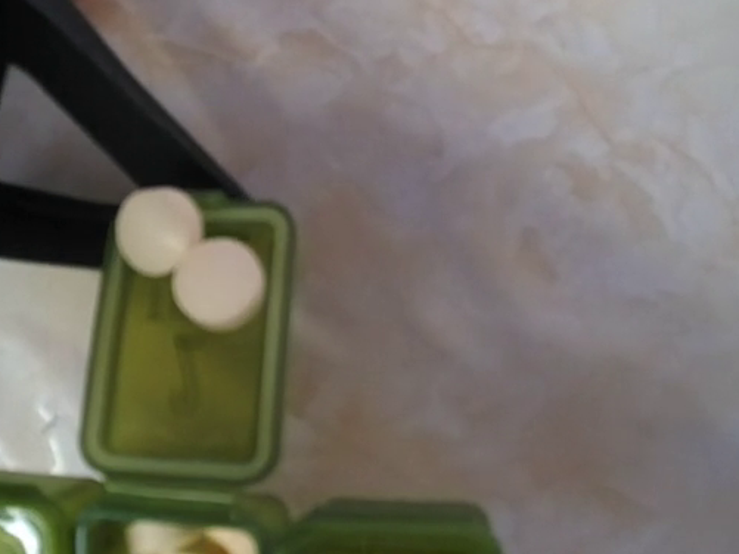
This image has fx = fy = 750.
the stray pill near column 158, row 229 est. width: 0.013 m
the lid near column 183, row 398 distance to camera: 0.100 m
3D distance between the stray pill near column 158, row 229 and the lid near column 183, row 398: 0.024 m
